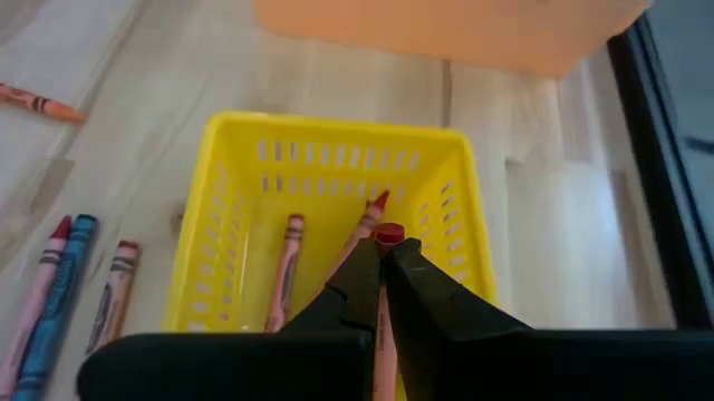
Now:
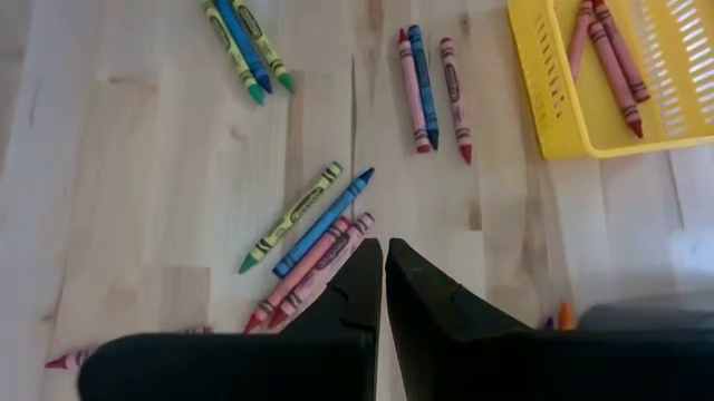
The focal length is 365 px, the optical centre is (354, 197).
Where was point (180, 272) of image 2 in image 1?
out of view
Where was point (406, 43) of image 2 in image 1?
[56, 242]
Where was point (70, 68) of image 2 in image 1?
out of view
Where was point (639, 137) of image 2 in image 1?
out of view
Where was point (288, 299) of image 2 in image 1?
out of view
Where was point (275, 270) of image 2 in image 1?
out of view
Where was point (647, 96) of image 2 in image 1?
hidden
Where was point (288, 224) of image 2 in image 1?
out of view
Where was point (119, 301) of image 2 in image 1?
out of view
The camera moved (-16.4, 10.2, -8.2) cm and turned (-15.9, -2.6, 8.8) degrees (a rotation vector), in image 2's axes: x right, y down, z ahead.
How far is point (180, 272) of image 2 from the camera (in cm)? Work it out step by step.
Same point in image 1: out of view, so can't triangulate
Depth by eye: about 22.4 cm
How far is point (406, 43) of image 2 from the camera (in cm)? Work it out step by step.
Same point in image 1: (56, 242)
Lens distortion: small
Without the rotation = (56, 242) rotated by (15.9, 2.6, -8.8) degrees = (88, 183)
Parallax in x = 88 - 406 = -318 px
Pixels from centre = 88 - 354 = -266 px
Depth = (focal length * move right - pixels from centre * move ahead) / parallax = (365 * (-16.4) - (-266) * (-8.2)) / (-318) = (-5986 - 2181.2) / (-318) = -8167.2 / (-318) = 25.7 cm
